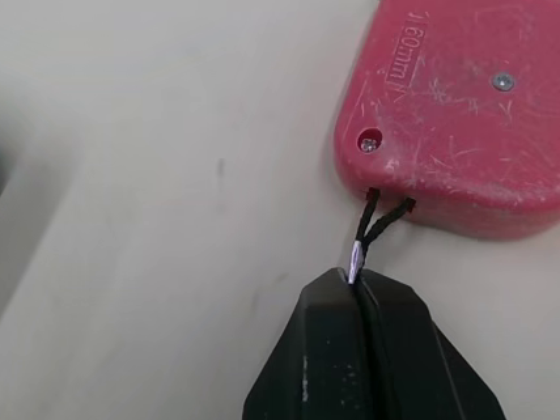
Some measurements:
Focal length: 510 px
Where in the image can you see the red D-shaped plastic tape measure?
(487, 100)

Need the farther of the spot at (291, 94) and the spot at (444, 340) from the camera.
The spot at (291, 94) is more distant.

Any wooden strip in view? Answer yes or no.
No

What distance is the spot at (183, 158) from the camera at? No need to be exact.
Around 12 cm.

